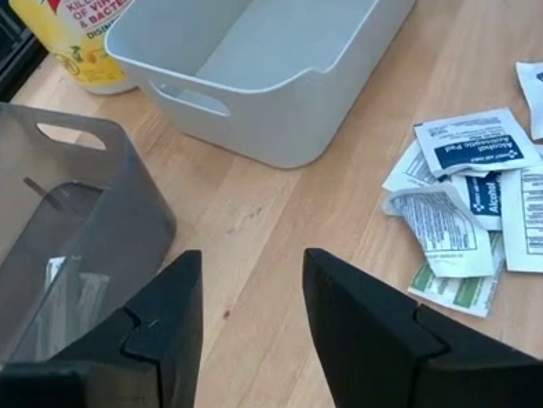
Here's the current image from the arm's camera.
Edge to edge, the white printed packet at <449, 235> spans 1.1 inches.
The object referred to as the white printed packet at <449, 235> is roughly 2.0 inches long.
